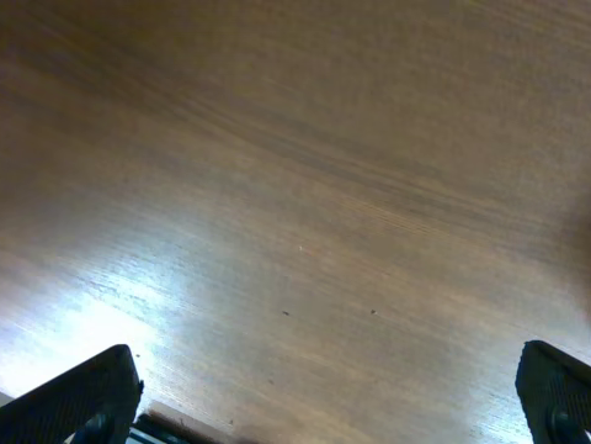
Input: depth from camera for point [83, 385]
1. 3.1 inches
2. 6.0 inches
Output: 1.
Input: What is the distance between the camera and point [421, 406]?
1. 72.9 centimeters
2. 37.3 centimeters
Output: 2.
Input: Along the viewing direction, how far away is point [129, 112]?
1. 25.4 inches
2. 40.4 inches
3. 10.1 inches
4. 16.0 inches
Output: 4.
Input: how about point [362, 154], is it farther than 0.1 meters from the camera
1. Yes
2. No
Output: 1.
